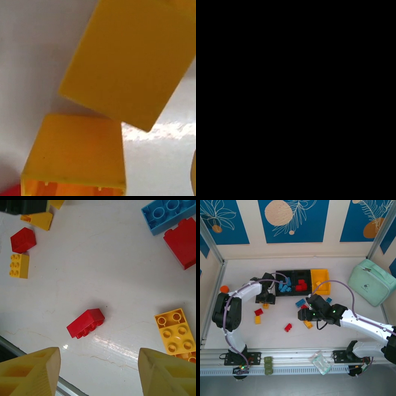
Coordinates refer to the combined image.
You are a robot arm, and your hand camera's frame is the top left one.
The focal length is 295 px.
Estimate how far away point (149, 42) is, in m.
0.082
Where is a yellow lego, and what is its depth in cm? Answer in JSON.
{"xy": [73, 154], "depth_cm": 9.8}
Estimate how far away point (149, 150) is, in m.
0.131
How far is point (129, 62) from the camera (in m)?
0.085
